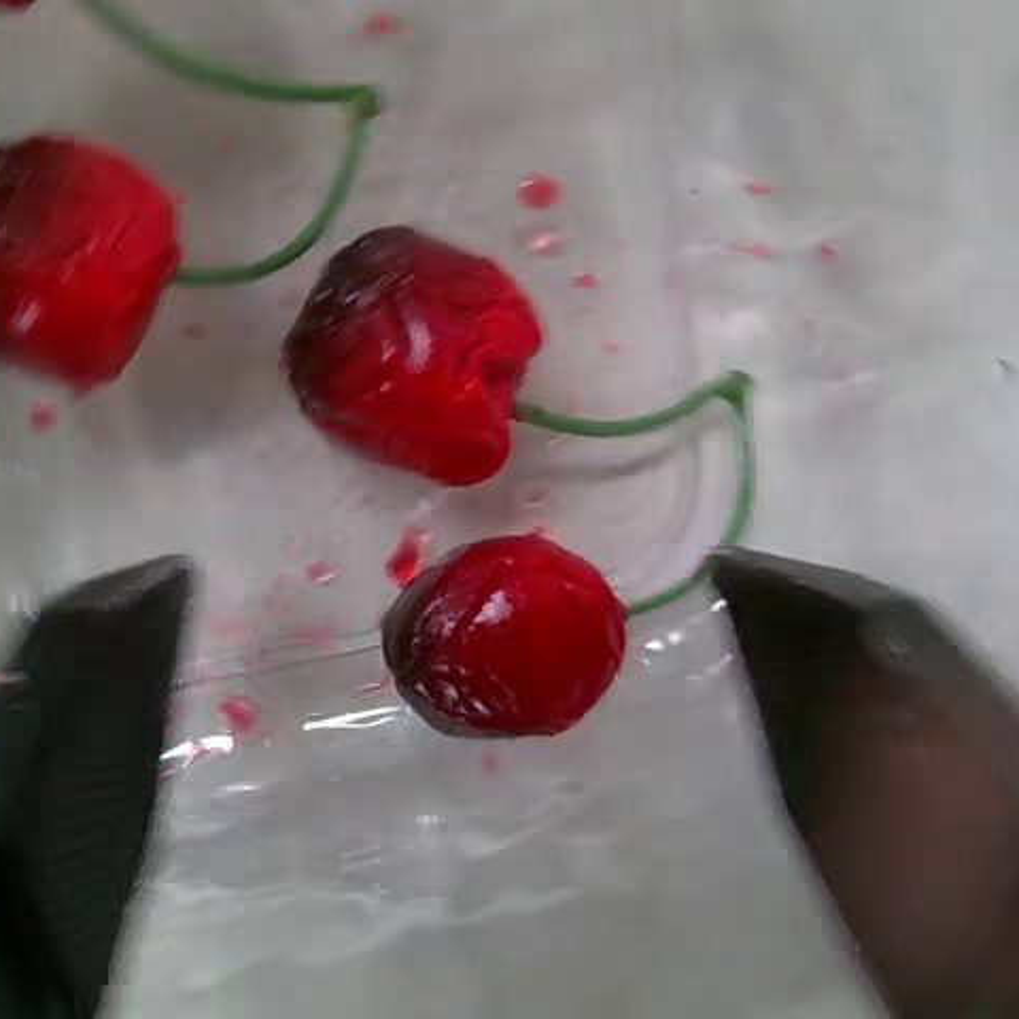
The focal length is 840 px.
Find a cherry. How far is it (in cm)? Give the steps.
Location: (502, 631)
Edge pixels: (426, 721), (586, 560)
Span in pixels = √((586 - 426)² + (721 - 560)²) = 227 px
Actual span ≈ 2.9 cm
Distance from the camera = focal length · actual span / span in pixels = 840 · 2.9 / 227 = 10.7 cm
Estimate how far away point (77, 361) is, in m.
0.098
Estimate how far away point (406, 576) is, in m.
0.121
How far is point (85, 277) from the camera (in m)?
0.092
